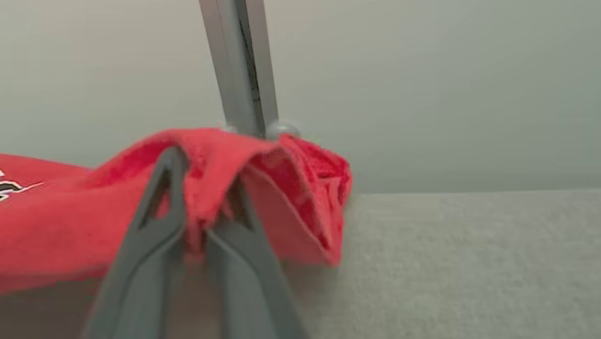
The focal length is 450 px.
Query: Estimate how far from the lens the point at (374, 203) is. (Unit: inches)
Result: 11.1
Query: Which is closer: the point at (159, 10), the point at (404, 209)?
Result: point at (404, 209)
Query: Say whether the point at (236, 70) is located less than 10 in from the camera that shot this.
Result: Nope.
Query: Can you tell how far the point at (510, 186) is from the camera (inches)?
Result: 22.7
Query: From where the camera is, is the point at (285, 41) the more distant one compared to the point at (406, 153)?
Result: Nope.
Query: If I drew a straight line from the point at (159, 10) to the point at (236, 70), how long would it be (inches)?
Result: 4.3
